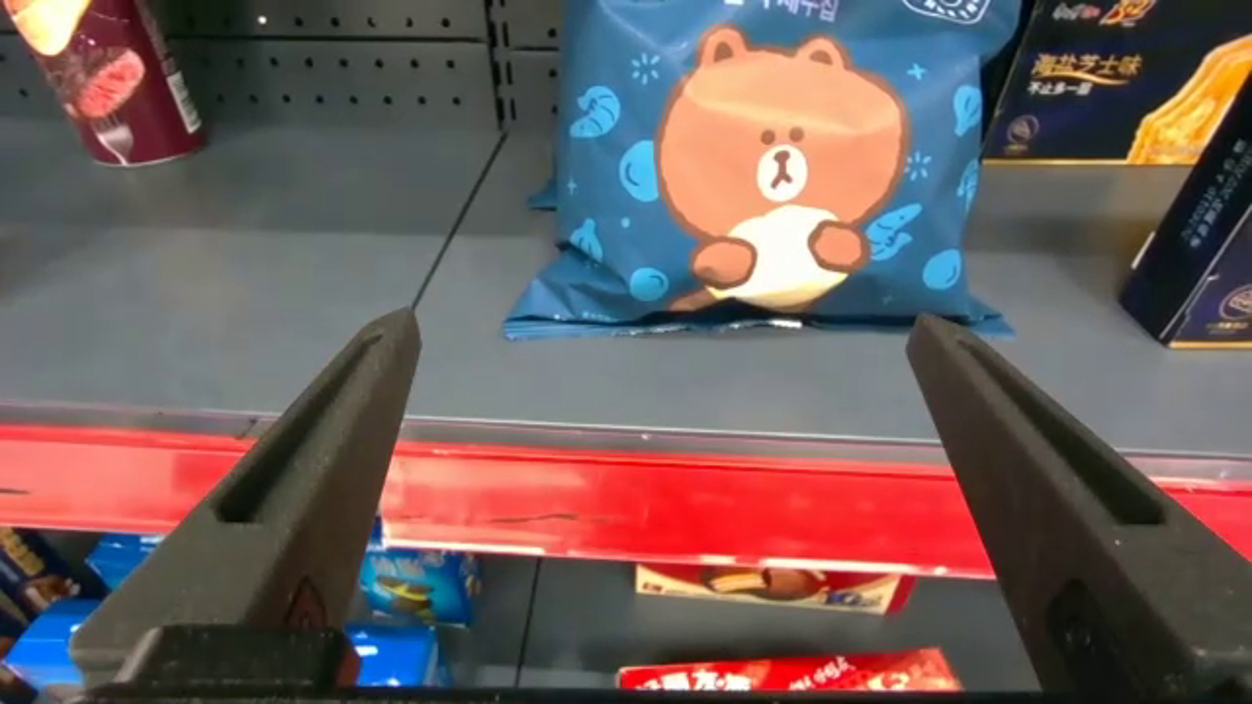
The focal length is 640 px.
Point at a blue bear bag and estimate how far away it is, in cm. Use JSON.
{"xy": [771, 167], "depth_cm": 24.7}
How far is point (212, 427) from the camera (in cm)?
23.8
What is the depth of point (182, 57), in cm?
43.9
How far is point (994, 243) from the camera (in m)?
0.344
